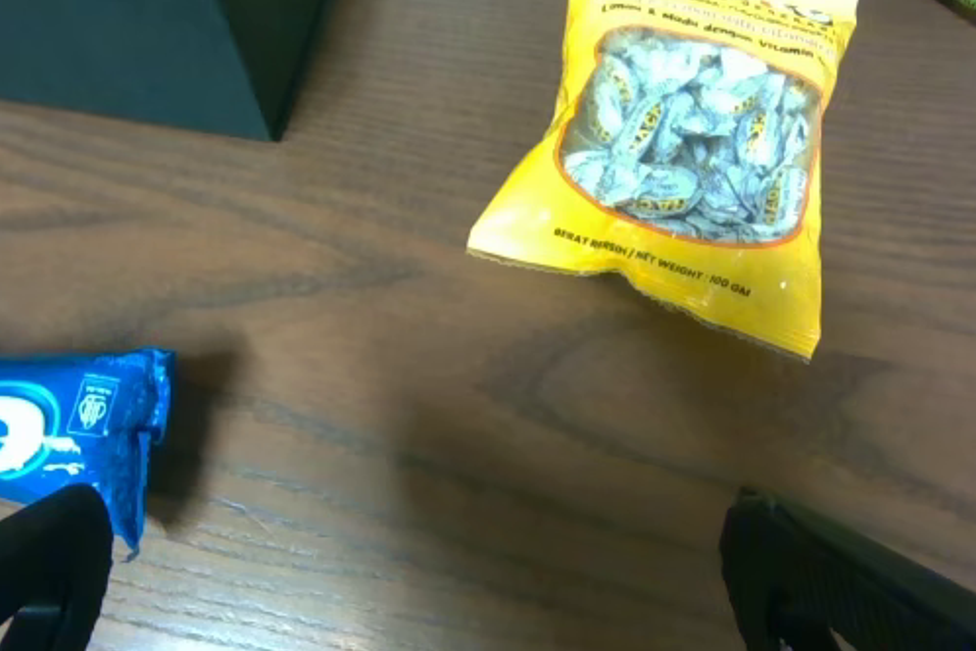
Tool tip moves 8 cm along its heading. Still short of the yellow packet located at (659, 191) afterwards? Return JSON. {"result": true}
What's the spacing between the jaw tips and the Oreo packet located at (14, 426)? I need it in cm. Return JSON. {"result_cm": 12.9}
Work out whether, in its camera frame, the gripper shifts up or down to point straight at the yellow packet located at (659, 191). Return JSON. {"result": "up"}
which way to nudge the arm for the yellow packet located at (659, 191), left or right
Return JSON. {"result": "right"}
